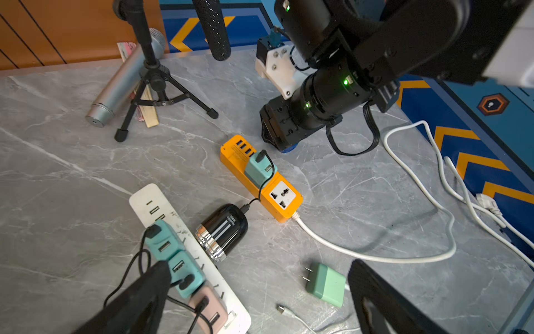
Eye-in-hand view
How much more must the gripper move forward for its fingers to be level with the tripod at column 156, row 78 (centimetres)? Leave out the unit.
24.5
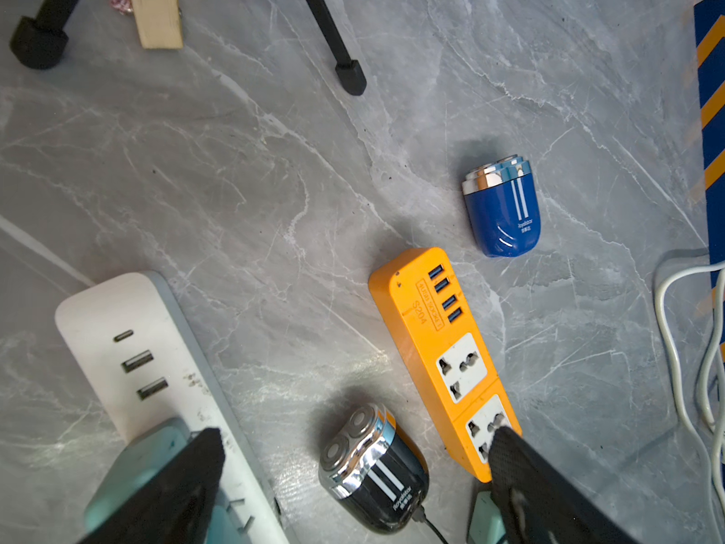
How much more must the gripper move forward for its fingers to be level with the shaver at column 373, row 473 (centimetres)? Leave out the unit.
5.0
